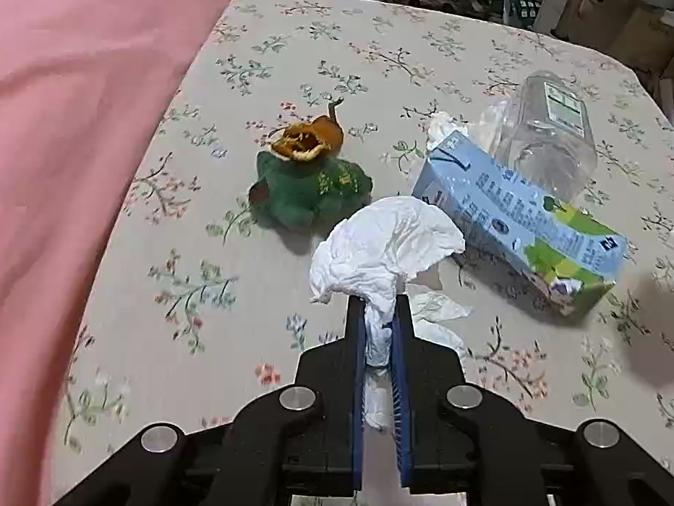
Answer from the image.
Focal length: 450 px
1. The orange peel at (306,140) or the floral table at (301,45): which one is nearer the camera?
the orange peel
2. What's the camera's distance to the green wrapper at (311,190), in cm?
around 22.9 centimeters
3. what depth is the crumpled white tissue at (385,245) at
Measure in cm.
around 14.3 centimeters
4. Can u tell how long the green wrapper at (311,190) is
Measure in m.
around 0.065 meters
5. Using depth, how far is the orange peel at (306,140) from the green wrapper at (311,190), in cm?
around 3.0 centimeters
